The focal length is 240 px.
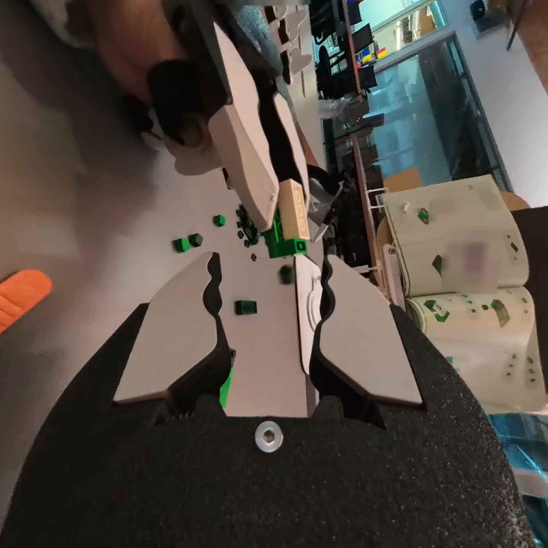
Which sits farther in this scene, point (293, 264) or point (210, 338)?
point (293, 264)

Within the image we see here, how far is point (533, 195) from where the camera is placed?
3.077 meters

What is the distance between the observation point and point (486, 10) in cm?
389.3

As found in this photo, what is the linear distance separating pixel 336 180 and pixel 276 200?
454 millimetres

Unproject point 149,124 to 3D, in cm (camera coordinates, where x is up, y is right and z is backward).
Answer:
(11.2, -9.3, -17.4)

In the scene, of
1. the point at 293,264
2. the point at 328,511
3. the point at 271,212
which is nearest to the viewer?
the point at 328,511

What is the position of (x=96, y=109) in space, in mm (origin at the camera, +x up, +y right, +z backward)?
(113, -121, -159)

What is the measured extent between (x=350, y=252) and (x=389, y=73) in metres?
4.558

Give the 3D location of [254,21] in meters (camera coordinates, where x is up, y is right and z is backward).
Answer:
(0.148, -0.011, -0.137)

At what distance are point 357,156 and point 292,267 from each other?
1846 mm

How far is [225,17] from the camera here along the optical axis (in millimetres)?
113

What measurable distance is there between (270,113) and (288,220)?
7.2cm

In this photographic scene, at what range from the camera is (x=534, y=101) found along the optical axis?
3.288m

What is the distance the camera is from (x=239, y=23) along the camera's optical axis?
0.118 m

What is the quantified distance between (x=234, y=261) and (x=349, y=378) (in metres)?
0.226

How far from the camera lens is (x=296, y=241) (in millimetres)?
121

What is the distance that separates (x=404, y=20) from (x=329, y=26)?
3.133m

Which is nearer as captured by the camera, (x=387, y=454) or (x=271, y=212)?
(x=387, y=454)

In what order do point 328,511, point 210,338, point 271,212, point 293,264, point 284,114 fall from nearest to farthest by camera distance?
point 328,511 → point 210,338 → point 271,212 → point 284,114 → point 293,264

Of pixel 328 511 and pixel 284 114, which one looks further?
pixel 284 114

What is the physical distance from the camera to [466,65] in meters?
3.884

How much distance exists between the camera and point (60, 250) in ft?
0.426

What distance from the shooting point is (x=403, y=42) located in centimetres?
471.5
